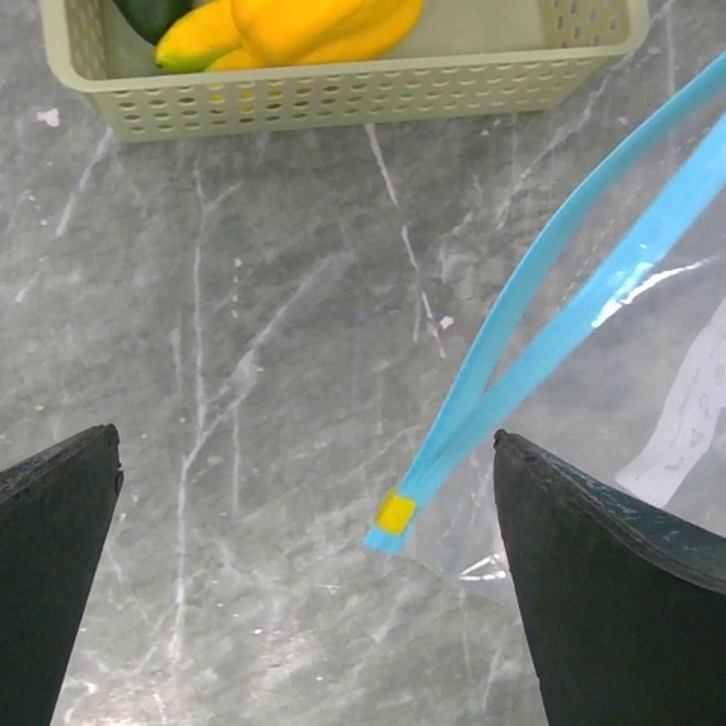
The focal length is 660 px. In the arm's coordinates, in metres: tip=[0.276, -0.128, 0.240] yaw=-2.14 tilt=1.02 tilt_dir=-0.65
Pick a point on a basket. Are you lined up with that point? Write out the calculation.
Basket: pixel (471, 67)
Where the gripper would land if lowered vertically: (265, 447)
Offset right in the image: about 0.095 m
Offset up in the image: about 0.191 m
Image right, in the arm's axes = (cos(yaw), sin(yaw)) = (cos(-2.14), sin(-2.14)) = (-0.539, -0.842)
Image up, in the arm's axes = (-sin(yaw), cos(yaw)) = (0.842, -0.539)
Move = offset right * image right + offset up * image up = 0.095 * (-0.539, -0.842) + 0.191 * (0.842, -0.539) = (0.110, -0.183) m
Goal = tip + move = (0.276, -0.128) + (0.110, -0.183) = (0.386, -0.311) m
Distance to move = sqrt(0.110^2 + (-0.183)^2) = 0.214 m
Lined up (within 0.02 m)? 0.214 >= 0.02, so no
